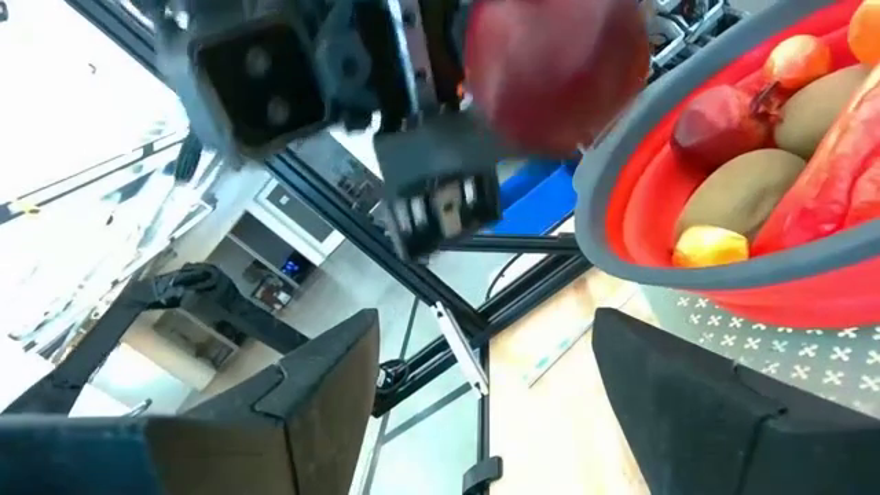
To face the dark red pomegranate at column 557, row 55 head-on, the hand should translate 16 millimetres to the right and 62 millimetres up.
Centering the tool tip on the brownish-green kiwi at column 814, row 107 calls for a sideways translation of 164 millimetres to the right.
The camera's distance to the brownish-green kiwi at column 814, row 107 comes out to 205 millimetres.
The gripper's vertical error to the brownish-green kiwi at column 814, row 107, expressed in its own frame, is 46 millimetres up.
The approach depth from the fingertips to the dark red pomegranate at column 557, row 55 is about 15 millimetres.
